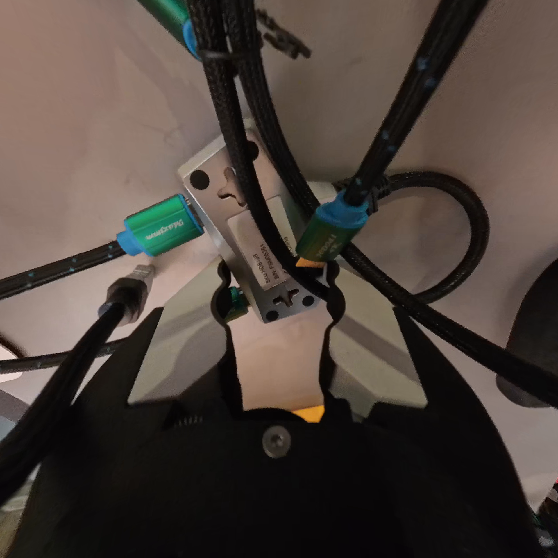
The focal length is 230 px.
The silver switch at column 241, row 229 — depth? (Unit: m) 0.103
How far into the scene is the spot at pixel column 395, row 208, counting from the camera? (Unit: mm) 136
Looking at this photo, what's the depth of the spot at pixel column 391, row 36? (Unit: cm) 9.7
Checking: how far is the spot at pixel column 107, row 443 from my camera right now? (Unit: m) 0.052
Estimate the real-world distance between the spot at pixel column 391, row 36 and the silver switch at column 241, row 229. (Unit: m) 0.101
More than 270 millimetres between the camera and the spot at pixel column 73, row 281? No
